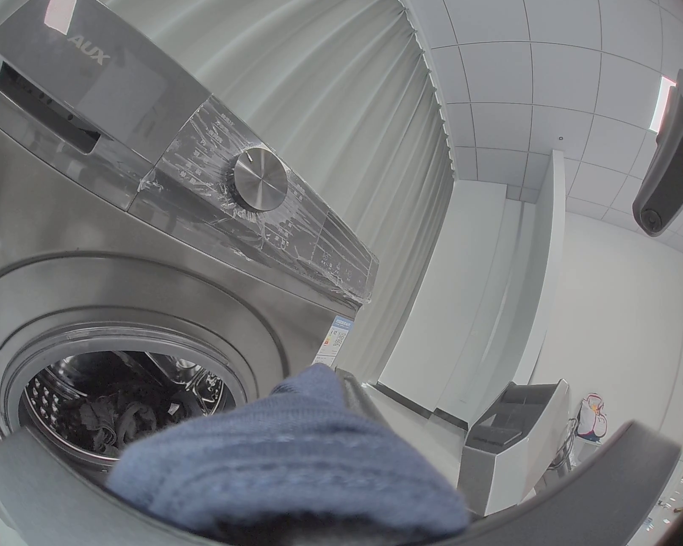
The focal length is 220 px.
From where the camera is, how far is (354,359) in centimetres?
176.9

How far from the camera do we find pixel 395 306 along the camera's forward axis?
2.118m

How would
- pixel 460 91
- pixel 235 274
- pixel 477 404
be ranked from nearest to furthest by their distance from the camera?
pixel 235 274 < pixel 460 91 < pixel 477 404

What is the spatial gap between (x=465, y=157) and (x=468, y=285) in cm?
159.4

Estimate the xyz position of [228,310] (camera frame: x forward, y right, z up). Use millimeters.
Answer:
(210, -117, -40)

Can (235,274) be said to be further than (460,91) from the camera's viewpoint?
No

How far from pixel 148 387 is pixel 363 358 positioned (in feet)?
5.842

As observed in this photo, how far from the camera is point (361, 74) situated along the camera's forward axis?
90.1cm

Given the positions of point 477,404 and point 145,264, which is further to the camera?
point 477,404

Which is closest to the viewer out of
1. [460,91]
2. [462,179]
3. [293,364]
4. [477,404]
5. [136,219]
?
[136,219]

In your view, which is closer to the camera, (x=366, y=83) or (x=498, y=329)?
(x=366, y=83)

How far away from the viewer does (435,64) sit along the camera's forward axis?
1.357 metres

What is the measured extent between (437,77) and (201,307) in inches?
96.78

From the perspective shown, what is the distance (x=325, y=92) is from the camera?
776 mm

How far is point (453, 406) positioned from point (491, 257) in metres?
1.783

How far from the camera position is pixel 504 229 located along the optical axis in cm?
246.4

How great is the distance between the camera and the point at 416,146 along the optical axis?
5.214ft

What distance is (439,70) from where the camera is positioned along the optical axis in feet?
4.558

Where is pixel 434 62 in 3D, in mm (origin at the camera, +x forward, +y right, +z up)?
(1336, 867, 1804)

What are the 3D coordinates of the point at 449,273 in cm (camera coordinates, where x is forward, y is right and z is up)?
(251.5, 129.5, -2.2)

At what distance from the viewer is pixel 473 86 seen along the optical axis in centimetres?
139.6

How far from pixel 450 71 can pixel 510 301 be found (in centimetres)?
249.9

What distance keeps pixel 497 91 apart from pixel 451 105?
510mm
